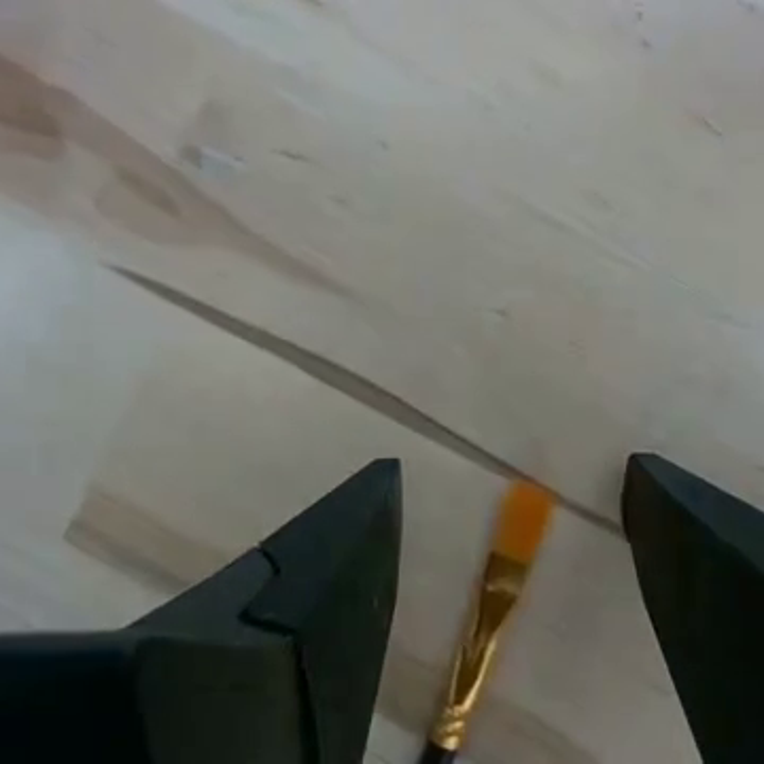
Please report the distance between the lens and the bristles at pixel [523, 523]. 11.2 cm
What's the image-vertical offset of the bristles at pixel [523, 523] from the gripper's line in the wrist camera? down: 0.6 cm
